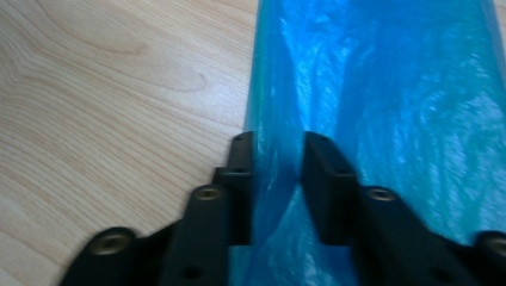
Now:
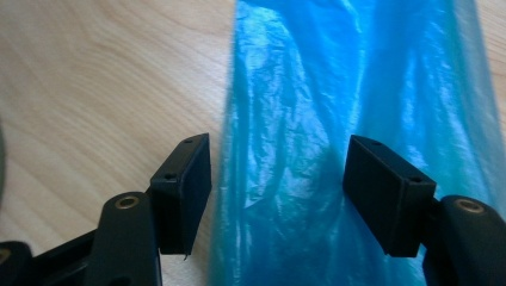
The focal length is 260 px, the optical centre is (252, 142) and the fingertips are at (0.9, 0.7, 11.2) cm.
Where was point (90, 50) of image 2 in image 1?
[18, 82]
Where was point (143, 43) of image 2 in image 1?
[69, 70]
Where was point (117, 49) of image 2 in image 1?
[44, 78]
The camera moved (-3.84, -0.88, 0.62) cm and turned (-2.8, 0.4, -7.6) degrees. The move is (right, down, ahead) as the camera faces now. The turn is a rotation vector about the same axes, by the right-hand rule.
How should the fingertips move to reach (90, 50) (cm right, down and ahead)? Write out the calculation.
Same point in image 1: (18, 82)
Lens distortion: small
Corrected for the turn = (18, 82) rotated by (2.8, -0.4, 7.6) degrees = (22, 37)
Disparity in x = 22 − 90 = -68 px
Pixels from centre = 22 − 252 = -230 px
Depth = (focal length × move right − pixels from centre × move ahead) ÷ disparity = (260 × (-3.84) − (-230) × 0.62) ÷ (-68) = (-998.4 − (-142.6)) ÷ (-68) = -855.8 ÷ (-68) = 12.6 cm
Right of the camera ≈ -8.0 cm
Down from the camera ≈ -4.5 cm
Offset = (right, down, depth) − fingertips = (-8.0, -4.5, 12.6) − (0.9, 0.7, 11.2) = (-8.9, -5.2, 1.4) cm
If I closed now, would that point be between the fingertips? no
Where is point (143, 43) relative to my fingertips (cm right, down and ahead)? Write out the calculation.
Same point in image 1: (69, 70)
Lens distortion: small
Corrected for the turn = (69, 70) rotated by (2.8, -0.4, 7.6) degrees = (75, 31)
Disparity in x = 75 − 143 = -68 px
Pixels from centre = 75 − 252 = -177 px
Depth = (focal length × move right − pixels from centre × move ahead) ÷ disparity = (260 × (-3.84) − (-177) × 0.62) ÷ (-68) = (-998.4 − (-109.74)) ÷ (-68) = -888.66 ÷ (-68) = 13.1 cm
Right of the camera = (x − centre x) × depth ÷ focal length = (143 − 252) × 13.1 ÷ 260 = -5.5 cm
Down from the camera = (y − centre y) × depth ÷ focal length = (43 − 142) × 13.1 ÷ 260 = -5.0 cm
Offset = (right, down, depth) − fingertips = (-5.5, -5.0, 13.1) − (0.9, 0.7, 11.2) = (-6.4, -5.7, 1.9) cm
If I closed now, would that point be between the fingertips? no
